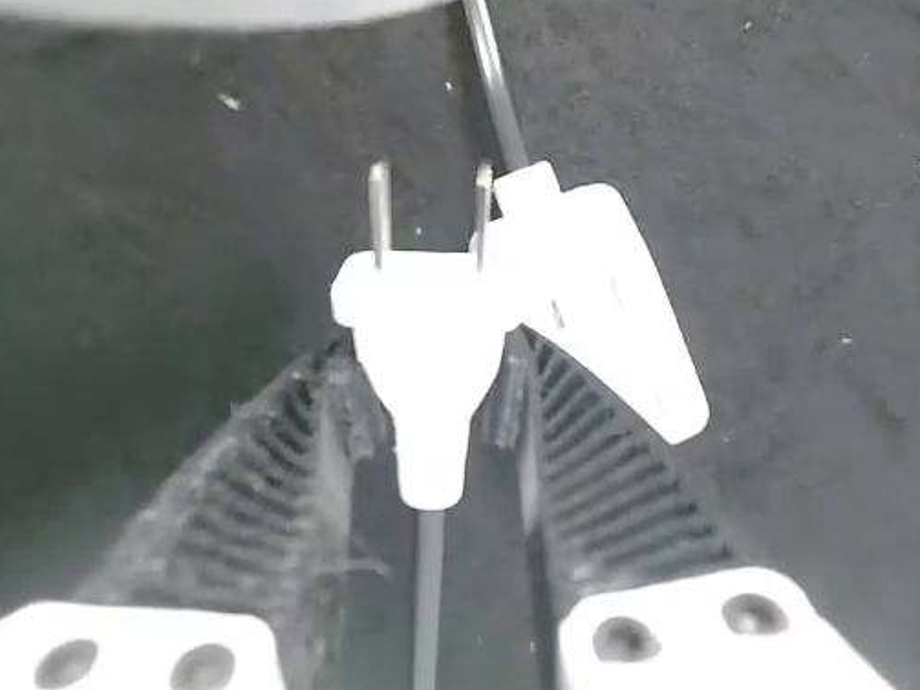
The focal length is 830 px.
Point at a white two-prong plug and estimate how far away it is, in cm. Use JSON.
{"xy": [414, 337], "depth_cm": 12.3}
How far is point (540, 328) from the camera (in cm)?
14.4
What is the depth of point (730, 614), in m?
0.077
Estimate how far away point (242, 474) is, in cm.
9.5
